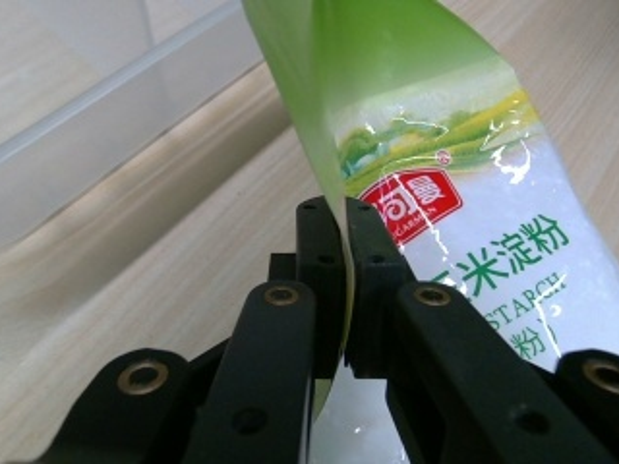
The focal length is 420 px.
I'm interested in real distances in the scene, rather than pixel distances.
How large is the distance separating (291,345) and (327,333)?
0.024 m

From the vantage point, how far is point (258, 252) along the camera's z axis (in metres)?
0.156

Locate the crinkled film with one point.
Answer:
(434,174)

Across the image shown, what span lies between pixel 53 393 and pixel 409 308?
11.4 centimetres

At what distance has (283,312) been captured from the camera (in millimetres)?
72

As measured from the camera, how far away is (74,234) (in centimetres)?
14.4

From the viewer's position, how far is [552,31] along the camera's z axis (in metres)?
0.247

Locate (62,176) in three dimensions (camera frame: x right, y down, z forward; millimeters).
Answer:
(-75, -17, 126)

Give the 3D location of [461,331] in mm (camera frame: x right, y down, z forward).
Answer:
(24, 16, 67)

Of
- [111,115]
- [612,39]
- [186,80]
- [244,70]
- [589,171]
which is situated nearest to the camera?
[111,115]

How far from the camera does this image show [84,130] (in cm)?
11.5

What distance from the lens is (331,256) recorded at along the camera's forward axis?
0.292 ft

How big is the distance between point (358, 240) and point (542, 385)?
0.045 metres

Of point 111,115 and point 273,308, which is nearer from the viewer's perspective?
point 273,308

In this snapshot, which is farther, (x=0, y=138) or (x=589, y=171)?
(x=589, y=171)

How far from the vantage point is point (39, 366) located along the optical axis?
12.7 centimetres

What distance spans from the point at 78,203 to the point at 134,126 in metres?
0.037

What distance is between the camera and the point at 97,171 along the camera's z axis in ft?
0.470
